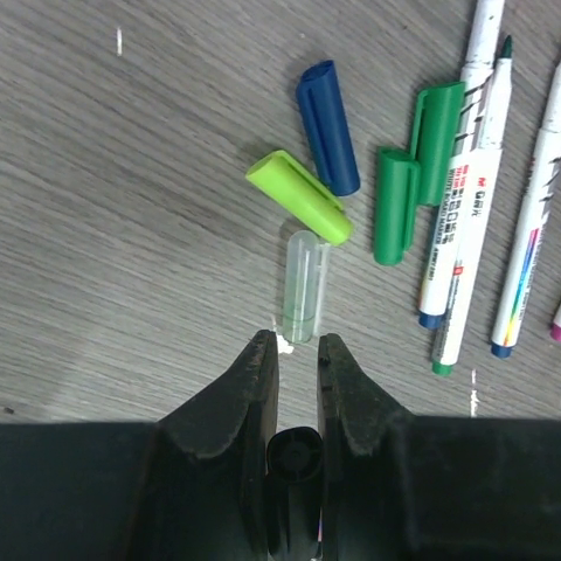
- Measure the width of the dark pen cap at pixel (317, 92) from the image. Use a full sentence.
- The dark pen cap at pixel (317, 92) is roughly 13 mm across.
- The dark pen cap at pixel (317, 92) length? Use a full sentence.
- At full length, the dark pen cap at pixel (317, 92) measures close to 41 mm.
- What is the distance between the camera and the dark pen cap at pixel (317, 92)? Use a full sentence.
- The distance from the camera to the dark pen cap at pixel (317, 92) is 152 mm.
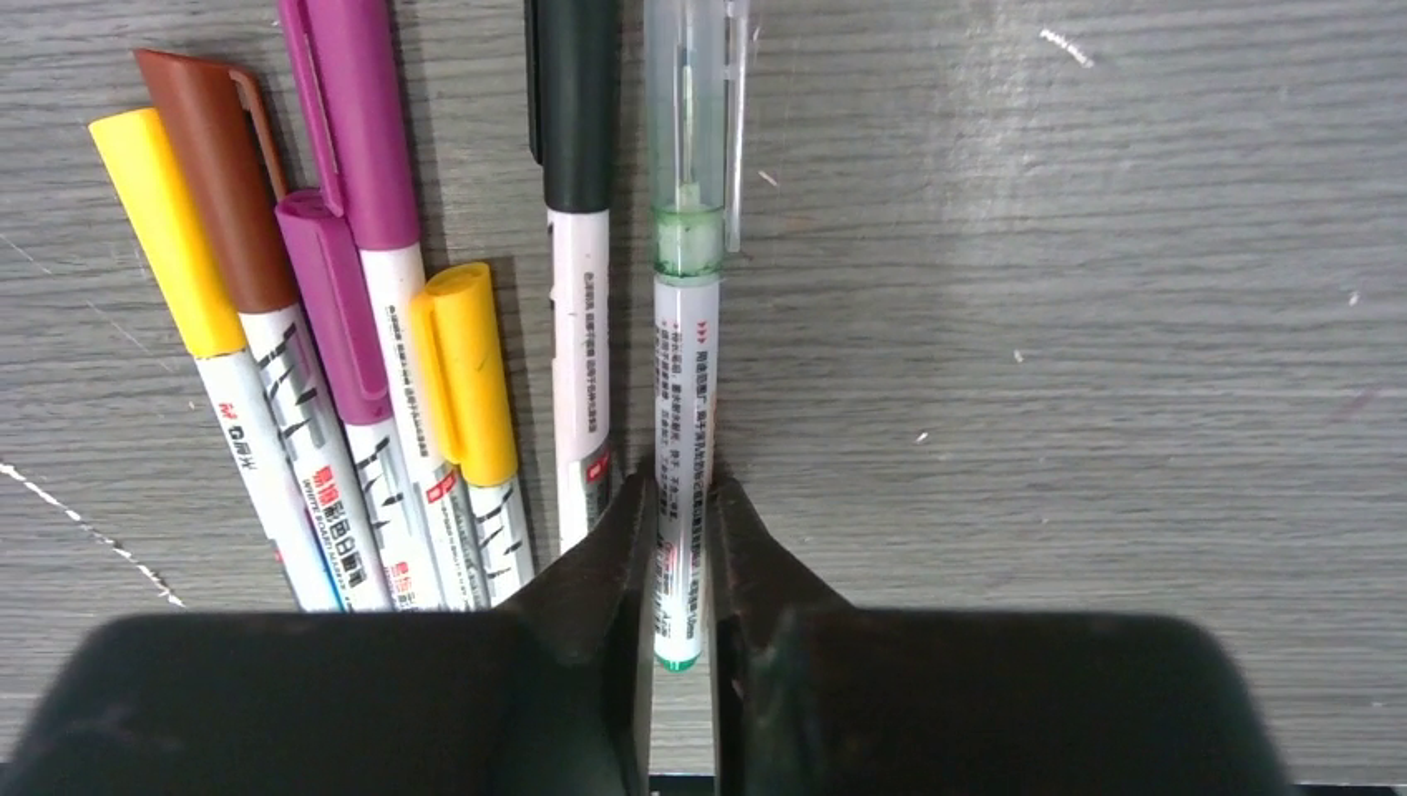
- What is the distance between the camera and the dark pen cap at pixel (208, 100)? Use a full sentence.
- The distance from the camera to the dark pen cap at pixel (208, 100) is 110 mm.
